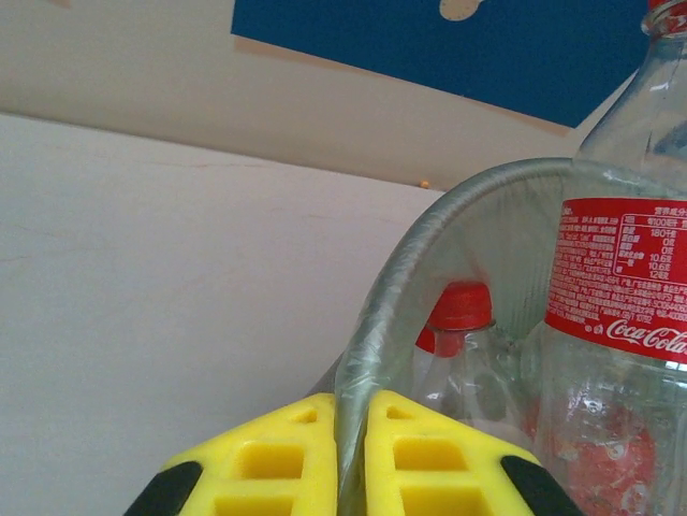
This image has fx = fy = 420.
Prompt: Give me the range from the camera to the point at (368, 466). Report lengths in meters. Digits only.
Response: 0.062

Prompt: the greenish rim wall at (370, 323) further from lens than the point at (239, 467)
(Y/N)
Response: Y.

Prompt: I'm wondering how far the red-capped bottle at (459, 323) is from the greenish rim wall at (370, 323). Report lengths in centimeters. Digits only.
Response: 10.3

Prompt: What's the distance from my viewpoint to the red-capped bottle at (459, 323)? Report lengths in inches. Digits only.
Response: 7.5

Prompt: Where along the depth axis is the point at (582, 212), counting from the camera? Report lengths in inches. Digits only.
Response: 6.0

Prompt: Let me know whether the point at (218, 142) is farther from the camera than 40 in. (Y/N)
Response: N.

